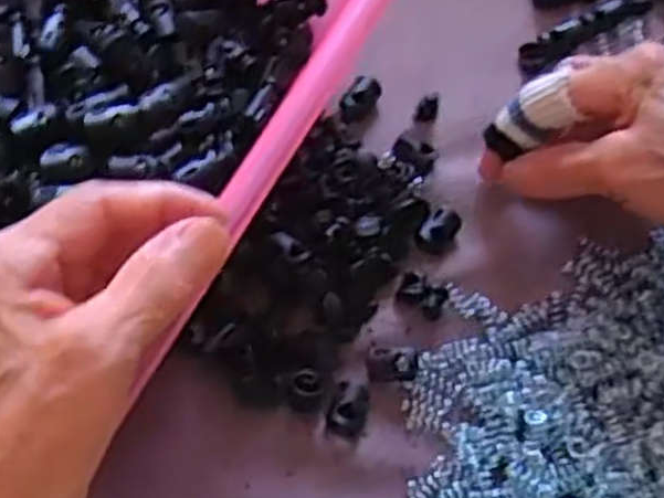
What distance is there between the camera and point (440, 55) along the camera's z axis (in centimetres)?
43.4

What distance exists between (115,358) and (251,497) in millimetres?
145

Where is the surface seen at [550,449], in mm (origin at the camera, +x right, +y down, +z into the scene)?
(82, 78, 351)

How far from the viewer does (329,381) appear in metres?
0.36

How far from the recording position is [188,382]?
34.7cm

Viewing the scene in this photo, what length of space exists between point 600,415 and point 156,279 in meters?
0.20

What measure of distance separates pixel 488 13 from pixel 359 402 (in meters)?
0.21

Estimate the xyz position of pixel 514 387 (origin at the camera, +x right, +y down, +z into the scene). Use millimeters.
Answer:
(71, 56, 362)

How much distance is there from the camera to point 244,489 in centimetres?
34.1

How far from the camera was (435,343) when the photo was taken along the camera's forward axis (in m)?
0.38

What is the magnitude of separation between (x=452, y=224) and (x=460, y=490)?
113 millimetres

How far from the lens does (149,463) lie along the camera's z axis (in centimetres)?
33.5

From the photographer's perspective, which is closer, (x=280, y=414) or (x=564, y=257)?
(x=280, y=414)

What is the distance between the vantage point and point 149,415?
0.34 metres

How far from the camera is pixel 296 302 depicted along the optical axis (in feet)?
1.19

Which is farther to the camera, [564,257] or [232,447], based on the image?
[564,257]

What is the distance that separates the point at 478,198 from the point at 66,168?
185mm

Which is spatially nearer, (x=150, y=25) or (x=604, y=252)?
(x=150, y=25)

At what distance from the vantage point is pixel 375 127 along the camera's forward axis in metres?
0.41

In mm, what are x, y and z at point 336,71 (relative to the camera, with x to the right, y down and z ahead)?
(0, -68, 333)

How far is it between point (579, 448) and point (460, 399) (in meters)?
0.05
